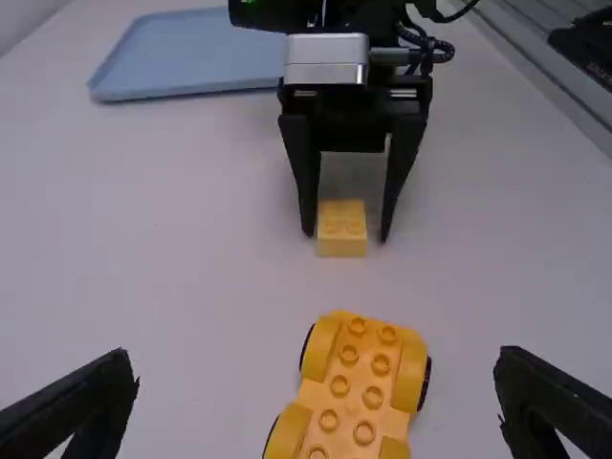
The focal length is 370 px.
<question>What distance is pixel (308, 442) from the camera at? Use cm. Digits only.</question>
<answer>15.7</answer>
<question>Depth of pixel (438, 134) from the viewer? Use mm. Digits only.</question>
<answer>349</answer>
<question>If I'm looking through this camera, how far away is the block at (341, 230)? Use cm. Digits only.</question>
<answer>24.8</answer>
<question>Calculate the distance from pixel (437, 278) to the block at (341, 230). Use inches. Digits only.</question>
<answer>2.7</answer>
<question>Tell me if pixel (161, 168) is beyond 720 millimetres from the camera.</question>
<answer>No.</answer>
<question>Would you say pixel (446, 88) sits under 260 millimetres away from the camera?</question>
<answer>No.</answer>
